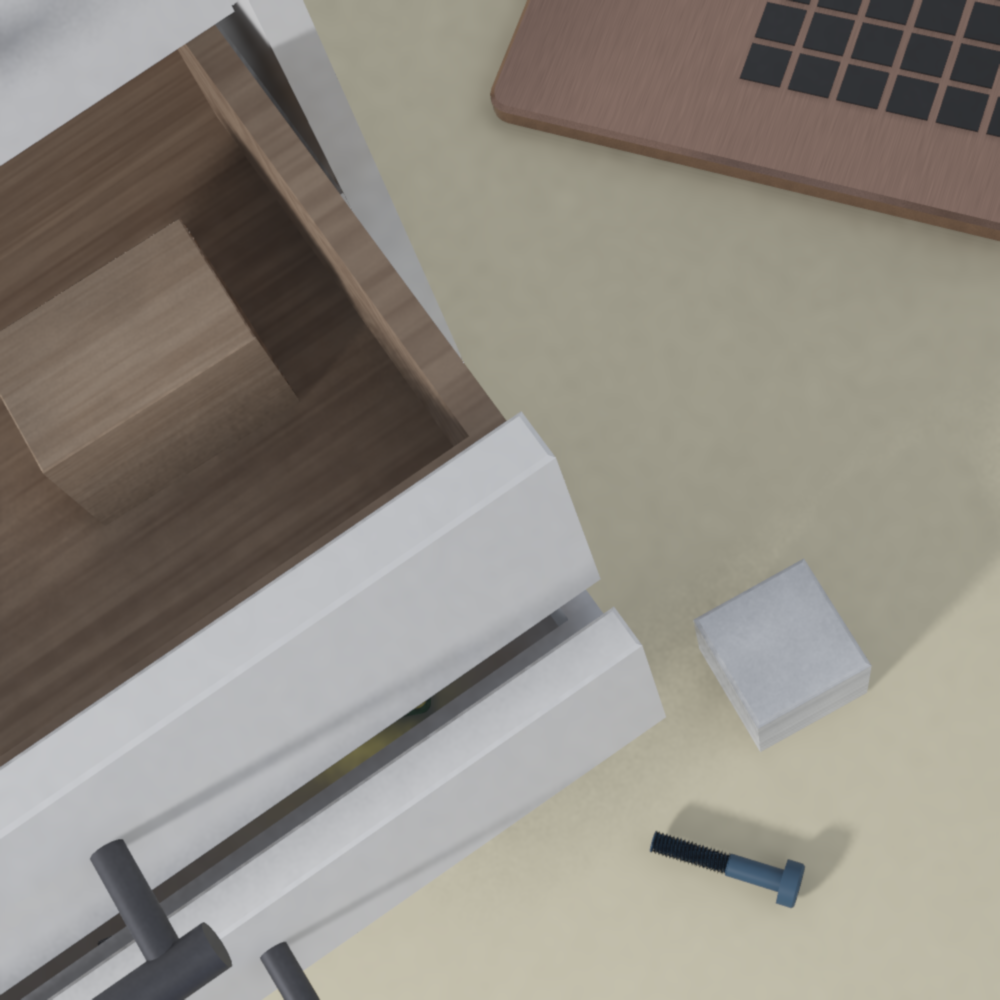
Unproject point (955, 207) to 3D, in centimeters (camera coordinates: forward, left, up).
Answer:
(64.1, -16.7, 10.7)

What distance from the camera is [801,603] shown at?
1.874ft

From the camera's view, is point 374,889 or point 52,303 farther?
point 374,889

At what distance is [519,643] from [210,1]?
220mm

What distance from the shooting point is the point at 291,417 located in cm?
43.6

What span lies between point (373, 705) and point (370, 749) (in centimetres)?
12.0

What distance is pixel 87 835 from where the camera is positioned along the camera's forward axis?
352 mm

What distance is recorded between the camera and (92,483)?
41.3 centimetres

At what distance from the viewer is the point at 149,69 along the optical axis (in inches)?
17.28

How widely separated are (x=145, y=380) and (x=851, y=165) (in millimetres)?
344

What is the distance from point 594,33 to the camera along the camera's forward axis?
0.689 metres

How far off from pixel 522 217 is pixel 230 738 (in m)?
0.369

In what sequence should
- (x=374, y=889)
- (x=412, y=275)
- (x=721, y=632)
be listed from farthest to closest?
(x=721, y=632) → (x=412, y=275) → (x=374, y=889)

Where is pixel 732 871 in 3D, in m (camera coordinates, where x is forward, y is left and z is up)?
(0.577, -0.077, -0.123)

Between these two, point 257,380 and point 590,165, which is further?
point 590,165

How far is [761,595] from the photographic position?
1.884 feet

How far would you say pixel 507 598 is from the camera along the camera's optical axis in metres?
0.383
